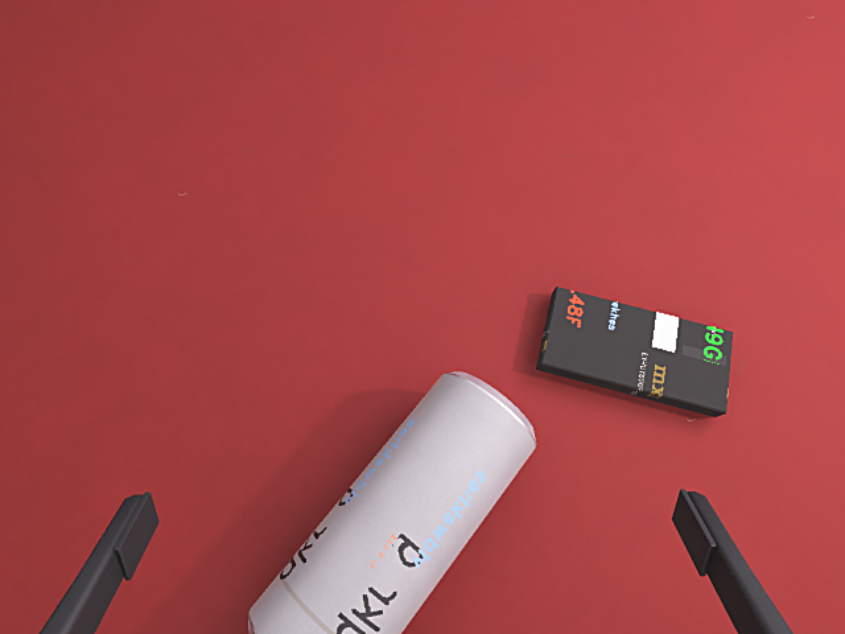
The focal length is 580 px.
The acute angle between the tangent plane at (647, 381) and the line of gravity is 90°.
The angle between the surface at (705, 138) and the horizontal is 0°.
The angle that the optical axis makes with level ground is 70°.
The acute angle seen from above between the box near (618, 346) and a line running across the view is 15°.
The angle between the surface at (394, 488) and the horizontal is 24°.
